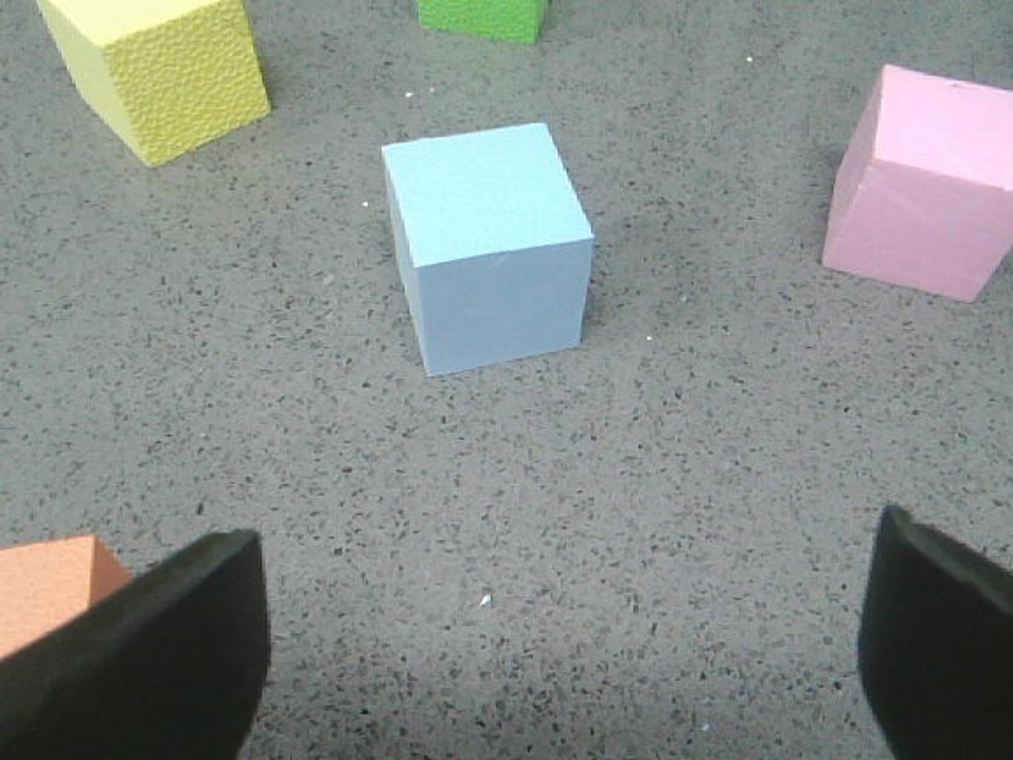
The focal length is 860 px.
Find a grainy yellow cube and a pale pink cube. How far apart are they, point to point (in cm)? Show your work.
Grainy yellow cube: at (166, 69), depth ≈ 34.8 cm
Pale pink cube: at (940, 189), depth ≈ 31.8 cm
Difference in the image plane ≈ 30.2 cm
Depth difference = 34.8 - 31.8 = 3.0 cm
Straight-line distance = √(difference in the image plane² + depth difference²) = √(30.2² + 3.0²) = 30.3 cm
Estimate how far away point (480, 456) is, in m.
0.30
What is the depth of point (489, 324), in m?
0.30
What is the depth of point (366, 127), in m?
0.40
